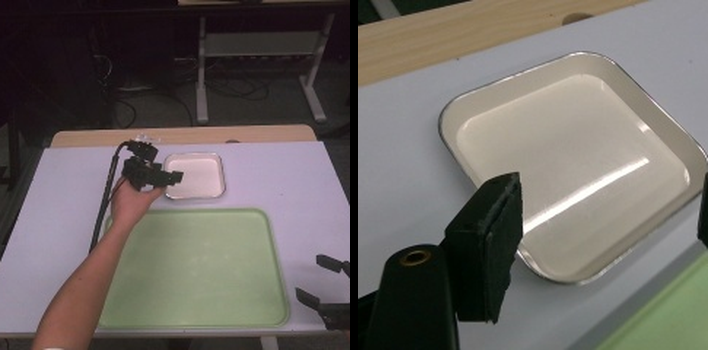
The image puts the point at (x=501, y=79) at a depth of 9.6 inches.
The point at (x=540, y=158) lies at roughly 9.0 inches from the camera.
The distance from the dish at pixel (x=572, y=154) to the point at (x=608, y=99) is 2.6 inches.
